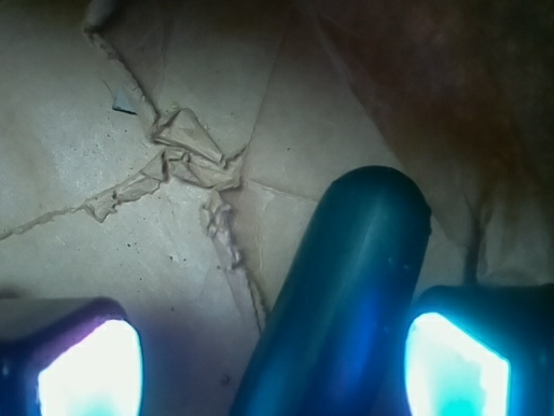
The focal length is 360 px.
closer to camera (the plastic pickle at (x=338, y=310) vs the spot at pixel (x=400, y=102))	The plastic pickle at (x=338, y=310).
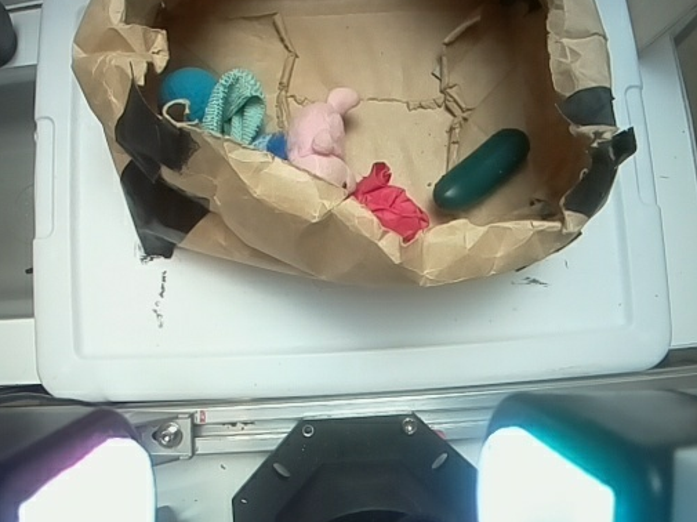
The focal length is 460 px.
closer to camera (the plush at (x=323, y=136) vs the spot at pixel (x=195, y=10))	The plush at (x=323, y=136).
